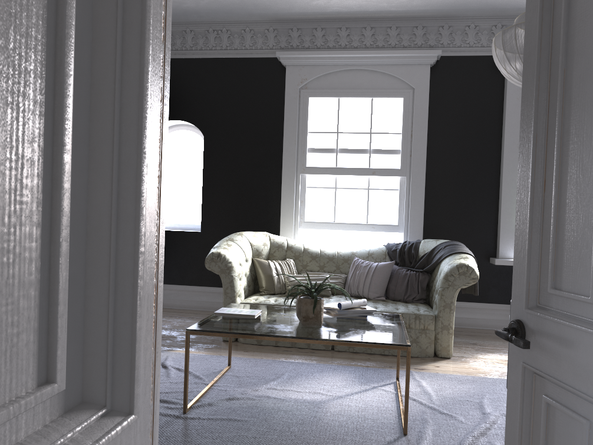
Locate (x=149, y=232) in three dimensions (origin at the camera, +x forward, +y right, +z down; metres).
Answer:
(0.71, -0.20, 0.01)

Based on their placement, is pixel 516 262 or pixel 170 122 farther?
pixel 170 122

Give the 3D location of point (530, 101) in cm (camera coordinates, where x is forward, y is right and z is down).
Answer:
(162, 72, -37)

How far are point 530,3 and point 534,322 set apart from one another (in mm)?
985

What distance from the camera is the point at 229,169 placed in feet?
23.4

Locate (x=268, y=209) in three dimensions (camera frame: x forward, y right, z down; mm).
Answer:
(7062, -378, -174)

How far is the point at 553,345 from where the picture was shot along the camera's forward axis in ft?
4.76

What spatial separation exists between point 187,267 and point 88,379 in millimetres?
6727

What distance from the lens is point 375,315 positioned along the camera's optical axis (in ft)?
13.7

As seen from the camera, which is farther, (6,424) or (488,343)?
(488,343)

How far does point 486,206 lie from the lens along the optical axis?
6.65m

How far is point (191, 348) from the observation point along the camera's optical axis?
16.8 ft

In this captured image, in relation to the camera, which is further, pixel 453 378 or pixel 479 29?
pixel 479 29

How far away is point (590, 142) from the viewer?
1365 millimetres

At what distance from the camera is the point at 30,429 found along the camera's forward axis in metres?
0.54

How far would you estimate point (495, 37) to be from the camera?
3.54 meters

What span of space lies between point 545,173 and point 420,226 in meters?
5.15

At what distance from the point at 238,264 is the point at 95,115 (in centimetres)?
499

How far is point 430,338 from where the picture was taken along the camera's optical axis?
202 inches

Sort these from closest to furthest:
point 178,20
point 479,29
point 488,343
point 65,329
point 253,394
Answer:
point 65,329, point 253,394, point 488,343, point 479,29, point 178,20

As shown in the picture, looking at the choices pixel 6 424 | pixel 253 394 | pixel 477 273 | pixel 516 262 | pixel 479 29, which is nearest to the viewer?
pixel 6 424

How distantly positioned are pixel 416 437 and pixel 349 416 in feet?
1.59

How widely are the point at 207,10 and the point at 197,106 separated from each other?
49.1 inches
